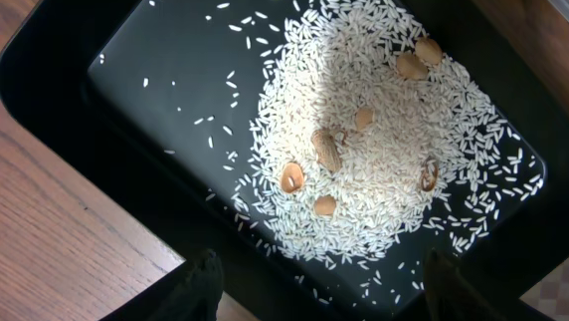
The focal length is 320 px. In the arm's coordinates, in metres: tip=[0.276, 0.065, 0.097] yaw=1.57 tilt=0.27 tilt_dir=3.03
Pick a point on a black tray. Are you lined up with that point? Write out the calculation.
Black tray: pixel (75, 121)
Going straight down, the gripper lands at: (313, 176)
Offset right in the image ≈ -0.131 m
Offset up in the image ≈ 0.035 m
Image right, in the arm's axes = (cos(yaw), sin(yaw)) = (cos(1.57), sin(1.57)) = (0.001, 1.000)
Image up, in the arm's axes = (-sin(yaw), cos(yaw)) = (-1.000, 0.001)
Move = offset right × image right + offset up × image up = -0.131 × (0.001, 1.000) + 0.035 × (-1.000, 0.001) = (-0.035, -0.131) m
Goal = tip + move = (0.276, 0.065) + (-0.035, -0.131) = (0.241, -0.066) m
Length of the move = √((-0.035)² + (-0.131)²) = 0.136 m
Lined up (within 0.02 m)? 0.136 ≥ 0.02, so no
